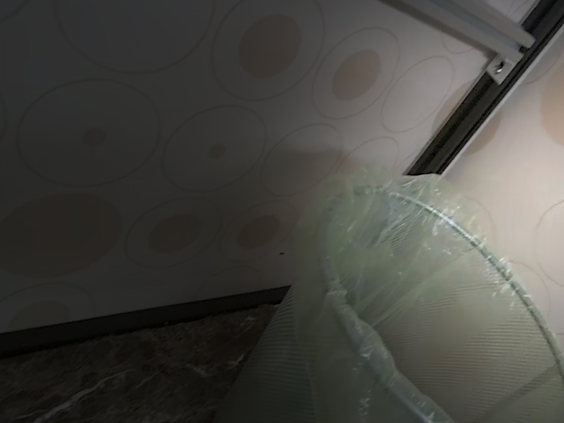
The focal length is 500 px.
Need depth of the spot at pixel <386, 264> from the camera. 507 mm.
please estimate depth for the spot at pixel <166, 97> 446 mm.
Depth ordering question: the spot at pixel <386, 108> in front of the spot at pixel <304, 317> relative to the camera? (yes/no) No.
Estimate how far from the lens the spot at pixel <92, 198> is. 488 mm.
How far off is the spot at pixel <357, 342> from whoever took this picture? 297 mm.
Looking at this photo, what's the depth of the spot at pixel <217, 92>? 465 mm.
